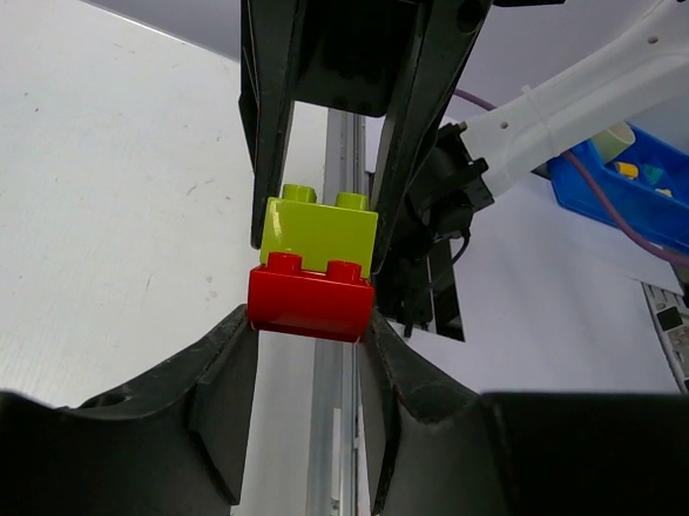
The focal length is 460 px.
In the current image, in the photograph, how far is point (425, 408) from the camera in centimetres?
6.8

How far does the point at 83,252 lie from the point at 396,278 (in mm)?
304

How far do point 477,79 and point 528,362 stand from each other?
42.6 cm

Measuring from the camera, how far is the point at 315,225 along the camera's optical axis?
0.133 metres

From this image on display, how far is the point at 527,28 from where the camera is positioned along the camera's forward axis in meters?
0.647

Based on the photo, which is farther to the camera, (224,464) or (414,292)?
(414,292)

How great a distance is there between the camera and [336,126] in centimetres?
61.8

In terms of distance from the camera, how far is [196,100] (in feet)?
1.738

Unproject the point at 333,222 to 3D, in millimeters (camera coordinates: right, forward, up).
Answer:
(-3, 133, 10)

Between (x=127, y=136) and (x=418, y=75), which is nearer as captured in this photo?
(x=418, y=75)

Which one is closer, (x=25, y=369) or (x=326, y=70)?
(x=326, y=70)

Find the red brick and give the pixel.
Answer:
(311, 306)

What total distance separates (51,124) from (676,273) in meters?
0.959

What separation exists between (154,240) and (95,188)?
7.4 centimetres

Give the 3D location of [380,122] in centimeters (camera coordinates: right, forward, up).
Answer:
(5.2, 66.8, 19.5)

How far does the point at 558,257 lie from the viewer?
68.6cm

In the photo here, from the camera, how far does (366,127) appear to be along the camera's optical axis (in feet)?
2.124

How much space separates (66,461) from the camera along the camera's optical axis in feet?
0.144
